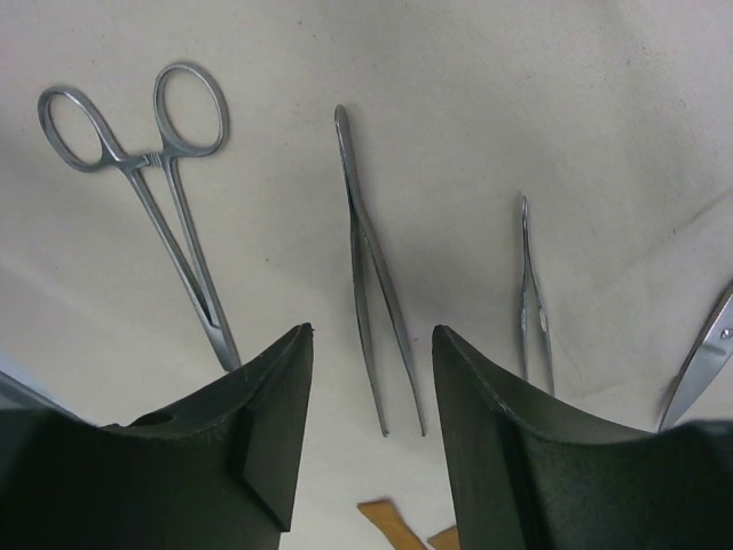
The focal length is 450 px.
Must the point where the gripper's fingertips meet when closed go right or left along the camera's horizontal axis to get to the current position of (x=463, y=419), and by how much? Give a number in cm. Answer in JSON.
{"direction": "right", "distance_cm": 2.1}

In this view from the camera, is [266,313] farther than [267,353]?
Yes

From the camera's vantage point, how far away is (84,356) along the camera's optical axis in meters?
0.218

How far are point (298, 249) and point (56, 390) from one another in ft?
0.581

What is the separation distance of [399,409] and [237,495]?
12.5cm

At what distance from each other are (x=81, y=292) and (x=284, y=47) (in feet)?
0.469

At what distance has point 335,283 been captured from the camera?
0.165 meters

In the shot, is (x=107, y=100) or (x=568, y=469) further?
(x=107, y=100)

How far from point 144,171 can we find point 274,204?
0.161 feet

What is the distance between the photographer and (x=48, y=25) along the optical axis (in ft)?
0.456

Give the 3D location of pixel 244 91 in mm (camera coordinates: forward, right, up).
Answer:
(136, -40, 58)

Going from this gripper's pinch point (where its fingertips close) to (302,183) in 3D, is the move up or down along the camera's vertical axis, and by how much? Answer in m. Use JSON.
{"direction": "up", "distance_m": 0.050}

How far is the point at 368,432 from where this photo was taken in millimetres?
201

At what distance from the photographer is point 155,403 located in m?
0.225

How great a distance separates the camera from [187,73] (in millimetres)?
138

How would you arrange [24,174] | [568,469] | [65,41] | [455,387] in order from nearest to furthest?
[568,469] < [455,387] < [65,41] < [24,174]

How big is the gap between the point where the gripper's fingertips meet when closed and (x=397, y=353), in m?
0.030

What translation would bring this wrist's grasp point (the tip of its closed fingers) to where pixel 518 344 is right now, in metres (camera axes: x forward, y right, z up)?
(0.012, 0.052, -0.004)

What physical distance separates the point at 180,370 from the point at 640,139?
7.90 inches

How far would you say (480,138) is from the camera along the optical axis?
0.423ft

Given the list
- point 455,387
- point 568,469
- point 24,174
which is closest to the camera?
point 568,469

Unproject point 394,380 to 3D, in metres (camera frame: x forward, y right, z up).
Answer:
(0.183, 0.008, -0.040)

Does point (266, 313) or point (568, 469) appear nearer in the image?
point (568, 469)

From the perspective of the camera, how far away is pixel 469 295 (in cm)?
15.6

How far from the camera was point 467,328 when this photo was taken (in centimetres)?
16.3

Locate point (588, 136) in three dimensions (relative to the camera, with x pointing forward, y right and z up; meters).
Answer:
(0.123, 0.058, 0.040)

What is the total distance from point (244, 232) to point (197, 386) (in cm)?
9.1
